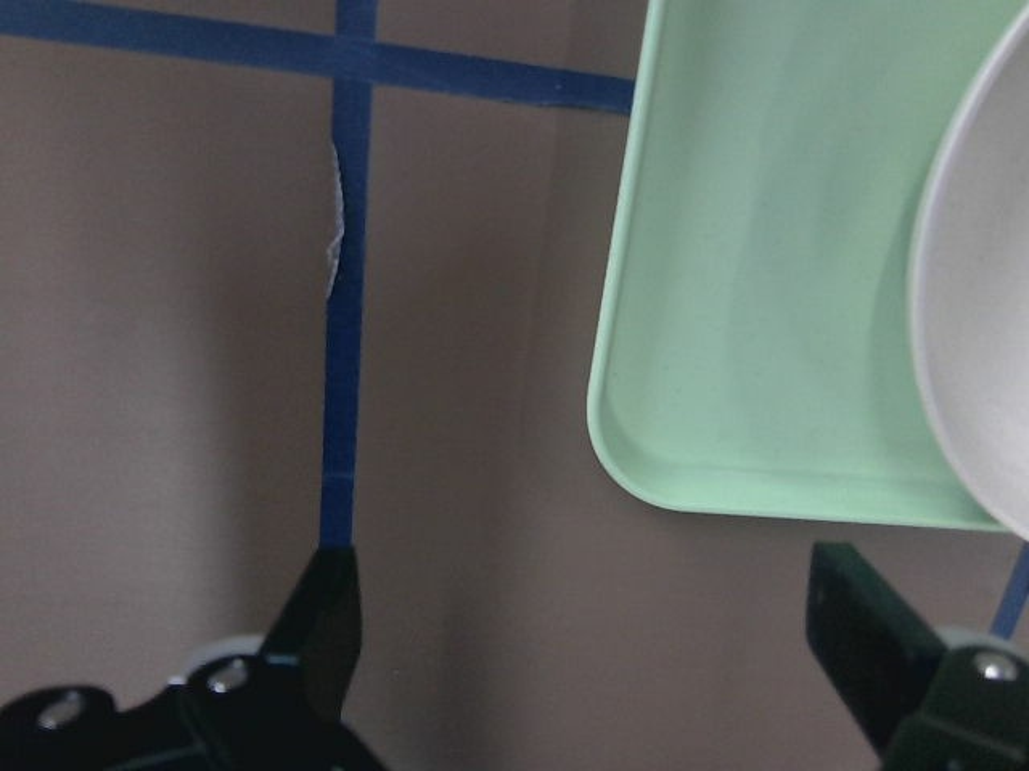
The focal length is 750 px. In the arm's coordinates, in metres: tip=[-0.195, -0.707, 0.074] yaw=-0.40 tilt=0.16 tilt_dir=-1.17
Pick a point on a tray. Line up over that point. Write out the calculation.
Tray: pixel (751, 378)
Spot straight below the gripper: (541, 432)
Gap right in the picture ≈ 0.064 m
Gap up in the picture ≈ 0.015 m
Picture right, in the arm's axes = (cos(yaw), sin(yaw)) = (cos(-0.40), sin(-0.40)) = (0.921, -0.389)
Picture up, in the arm's axes = (-sin(yaw), cos(yaw)) = (0.389, 0.921)
Move = gap right · picture right + gap up · picture up = 0.064 · (0.921, -0.389) + 0.015 · (0.389, 0.921) = (0.065, -0.011) m
Target = tip + move = (-0.195, -0.707) + (0.065, -0.011) = (-0.130, -0.718) m
Distance to move = √(0.065² + (-0.011)²) = 0.066 m
Lined up before moving (within 0.02 m)? 0.066 ≥ 0.02, so no
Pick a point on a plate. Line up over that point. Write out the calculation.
Plate: pixel (970, 248)
Spot straight below the gripper: (541, 432)
Gap right in the picture ≈ 0.124 m
Gap up in the picture ≈ 0.053 m
Picture right, in the arm's axes = (cos(yaw), sin(yaw)) = (cos(-0.40), sin(-0.40)) = (0.921, -0.389)
Picture up, in the arm's axes = (-sin(yaw), cos(yaw)) = (0.389, 0.921)
Move = gap right · picture right + gap up · picture up = 0.124 · (0.921, -0.389) + 0.053 · (0.389, 0.921) = (0.135, 0.001) m
Target = tip + move = (-0.195, -0.707) + (0.135, 0.001) = (-0.060, -0.706) m
Distance to move = √(0.135² + 0.001²) = 0.135 m
Lined up before moving (within 0.02 m)? 0.135 ≥ 0.02, so no
